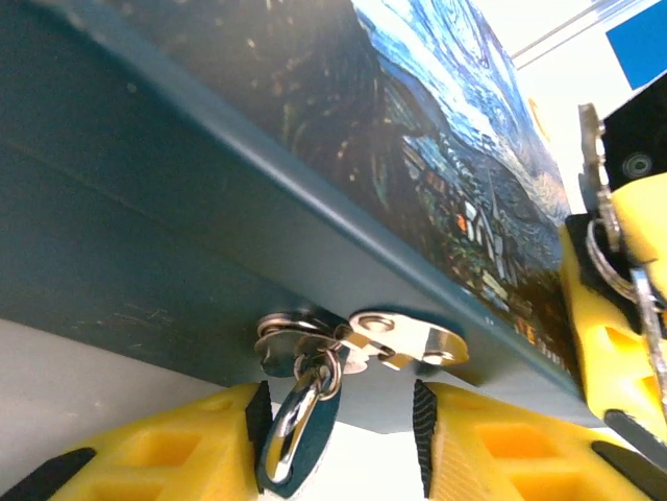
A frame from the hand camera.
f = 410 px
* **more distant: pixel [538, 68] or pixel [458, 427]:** pixel [538, 68]
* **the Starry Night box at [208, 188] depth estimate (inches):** 1.7
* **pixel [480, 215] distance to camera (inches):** 2.9
